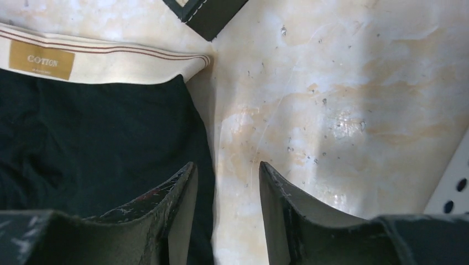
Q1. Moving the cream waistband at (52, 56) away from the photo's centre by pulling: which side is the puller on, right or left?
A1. left

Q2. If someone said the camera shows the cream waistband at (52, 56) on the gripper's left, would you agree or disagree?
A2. agree

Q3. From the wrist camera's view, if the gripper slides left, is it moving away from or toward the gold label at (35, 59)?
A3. toward

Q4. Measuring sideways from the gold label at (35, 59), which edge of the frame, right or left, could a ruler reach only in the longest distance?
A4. right

